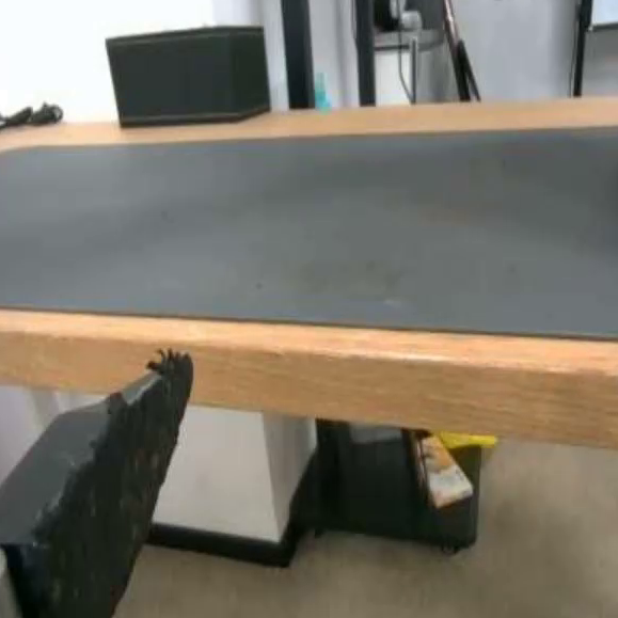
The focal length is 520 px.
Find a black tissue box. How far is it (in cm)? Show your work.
Position in the image: (186, 76)
Opposite edges: (114, 83), (266, 70)
Apparent span = √((266 − 114)² + (83 − 70)²) = 153 px
Physical span ≈ 22.2 cm
Depth = focal length × physical span ÷ apparent span = 520 × 22.2 ÷ 153 = 75.5 cm
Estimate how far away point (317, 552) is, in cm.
122.6
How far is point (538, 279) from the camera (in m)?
0.267
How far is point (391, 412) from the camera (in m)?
0.243
